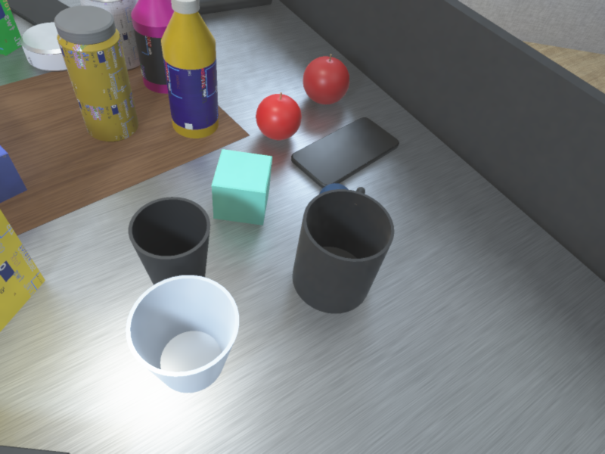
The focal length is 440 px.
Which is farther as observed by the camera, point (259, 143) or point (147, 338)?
point (259, 143)

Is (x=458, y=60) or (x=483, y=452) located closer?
(x=483, y=452)

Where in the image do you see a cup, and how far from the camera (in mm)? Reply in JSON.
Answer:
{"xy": [184, 331], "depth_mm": 421}

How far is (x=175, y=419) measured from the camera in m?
0.38

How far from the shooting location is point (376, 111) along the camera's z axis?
686mm

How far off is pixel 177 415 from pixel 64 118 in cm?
43.0

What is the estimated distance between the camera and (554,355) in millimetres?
460

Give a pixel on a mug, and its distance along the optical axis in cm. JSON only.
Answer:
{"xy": [344, 236], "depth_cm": 48.9}

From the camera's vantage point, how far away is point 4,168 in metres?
0.47

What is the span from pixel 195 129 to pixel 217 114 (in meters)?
0.04

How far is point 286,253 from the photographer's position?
499 millimetres

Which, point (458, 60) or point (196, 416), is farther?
point (458, 60)

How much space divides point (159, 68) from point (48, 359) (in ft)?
1.34

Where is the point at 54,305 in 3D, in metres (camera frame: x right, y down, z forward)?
(-0.242, 0.076, 0.428)

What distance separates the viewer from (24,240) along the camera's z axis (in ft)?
1.54

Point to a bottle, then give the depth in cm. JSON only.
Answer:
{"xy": [190, 71], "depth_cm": 51.9}

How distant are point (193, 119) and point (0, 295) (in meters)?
0.30

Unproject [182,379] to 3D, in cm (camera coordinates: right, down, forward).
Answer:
(-9.1, 11.6, 33.5)

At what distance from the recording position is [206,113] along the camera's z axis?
1.882 feet

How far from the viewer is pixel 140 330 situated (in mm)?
361

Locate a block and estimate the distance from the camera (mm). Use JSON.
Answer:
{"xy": [241, 187], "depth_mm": 474}
